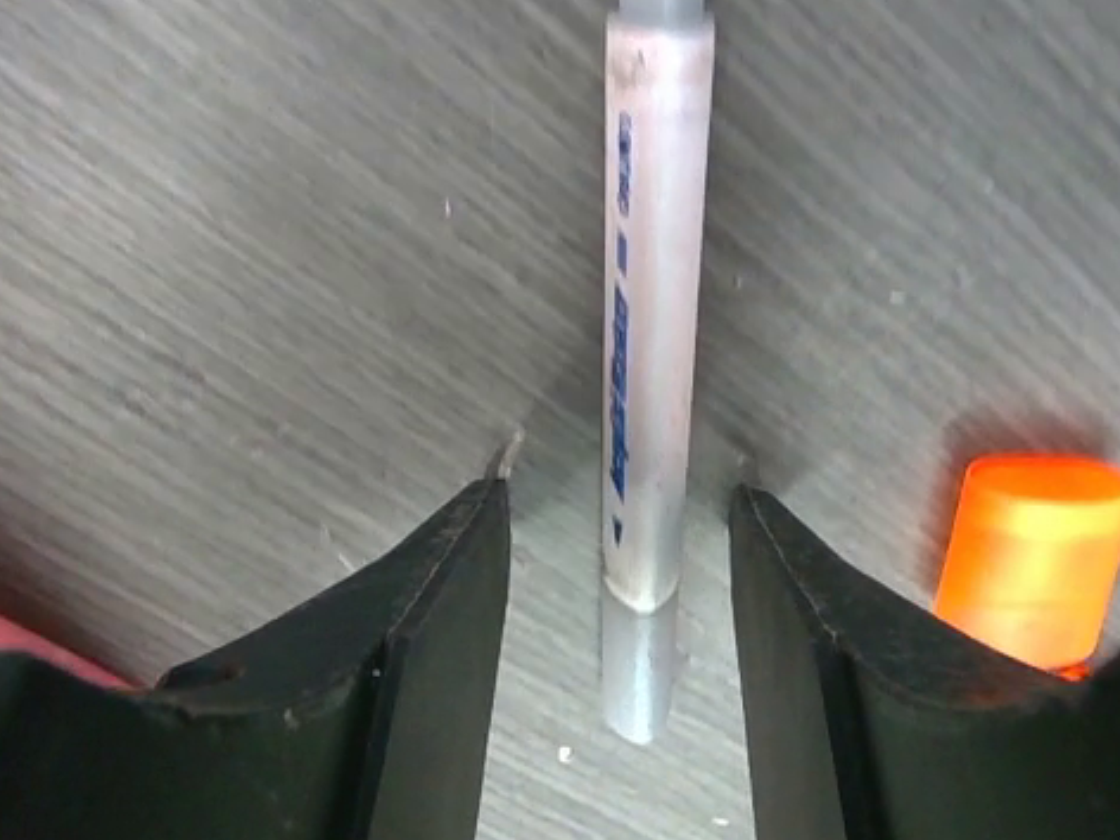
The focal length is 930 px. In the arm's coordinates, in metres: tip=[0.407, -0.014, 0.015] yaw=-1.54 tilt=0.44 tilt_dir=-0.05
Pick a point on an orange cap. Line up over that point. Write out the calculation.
Orange cap: at (1042, 520)
Where the gripper would land: (615, 501)
Gap right in the image ~ 0.062 m
Gap up in the image ~ 0.005 m, after correcting for the viewing angle (in raw pixels, the point is below the landing spot)
Image right, in the arm's axes = (cos(yaw), sin(yaw)) = (cos(-1.54), sin(-1.54)) = (0.031, -1.000)
Image up, in the arm's axes = (-sin(yaw), cos(yaw)) = (1.000, 0.031)
Move = gap right * image right + gap up * image up = 0.062 * (0.031, -1.000) + 0.005 * (1.000, 0.031) = (0.007, -0.062) m
Target = tip + move = (0.407, -0.014) + (0.007, -0.062) = (0.414, -0.076) m
Distance to move = sqrt(0.007**2 + (-0.062)**2) = 0.062 m
Already lined up (within 0.02 m)? 0.062 >= 0.02, so no
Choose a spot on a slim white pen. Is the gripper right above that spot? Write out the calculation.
Slim white pen: at (663, 24)
Where the gripper would land: (615, 501)
Gap right in the image ~ 0.005 m
Gap up in the image ~ 0.072 m
Image right, in the arm's axes = (cos(yaw), sin(yaw)) = (cos(-1.54), sin(-1.54)) = (0.031, -1.000)
Image up, in the arm's axes = (-sin(yaw), cos(yaw)) = (1.000, 0.031)
Move = gap right * image right + gap up * image up = 0.005 * (0.031, -1.000) + 0.072 * (1.000, 0.031) = (0.072, -0.003) m
Target = tip + move = (0.407, -0.014) + (0.072, -0.003) = (0.479, -0.017) m
Distance to move = sqrt(0.072**2 + (-0.003)**2) = 0.072 m
Lined up (within 0.02 m)? 0.072 >= 0.02, so no
